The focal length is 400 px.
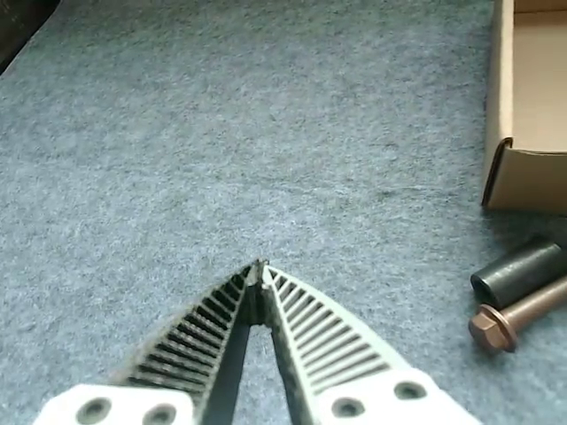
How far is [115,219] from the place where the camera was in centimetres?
26.6

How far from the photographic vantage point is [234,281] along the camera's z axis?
4.84 inches

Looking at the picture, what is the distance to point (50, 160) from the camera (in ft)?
1.050

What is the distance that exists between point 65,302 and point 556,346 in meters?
0.253

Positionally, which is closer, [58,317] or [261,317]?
[261,317]

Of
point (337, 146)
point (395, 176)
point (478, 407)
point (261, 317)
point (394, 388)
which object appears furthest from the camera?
point (337, 146)

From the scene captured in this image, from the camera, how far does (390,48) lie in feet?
0.914

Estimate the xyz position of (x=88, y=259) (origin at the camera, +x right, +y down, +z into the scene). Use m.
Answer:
(-0.123, 0.030, 0.254)

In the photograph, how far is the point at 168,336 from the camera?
0.310ft

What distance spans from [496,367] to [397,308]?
44mm

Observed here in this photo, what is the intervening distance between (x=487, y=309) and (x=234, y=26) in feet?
0.992

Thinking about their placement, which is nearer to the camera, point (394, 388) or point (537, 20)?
point (394, 388)

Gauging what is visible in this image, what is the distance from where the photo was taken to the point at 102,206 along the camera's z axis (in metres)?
0.276

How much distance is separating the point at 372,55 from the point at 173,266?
0.641 ft

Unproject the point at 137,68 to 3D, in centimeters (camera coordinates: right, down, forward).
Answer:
(-12.9, -12.8, 35.6)

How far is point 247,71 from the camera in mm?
310

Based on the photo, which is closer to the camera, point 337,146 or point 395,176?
point 395,176

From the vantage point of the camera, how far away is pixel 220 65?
0.324 meters

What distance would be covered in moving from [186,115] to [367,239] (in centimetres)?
17.4

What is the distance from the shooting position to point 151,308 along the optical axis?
0.727 feet

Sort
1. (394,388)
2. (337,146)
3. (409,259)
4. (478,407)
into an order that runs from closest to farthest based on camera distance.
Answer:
(394,388) → (478,407) → (409,259) → (337,146)

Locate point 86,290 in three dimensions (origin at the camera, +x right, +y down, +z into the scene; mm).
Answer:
(-118, 47, 241)

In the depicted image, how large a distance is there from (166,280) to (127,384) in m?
0.152
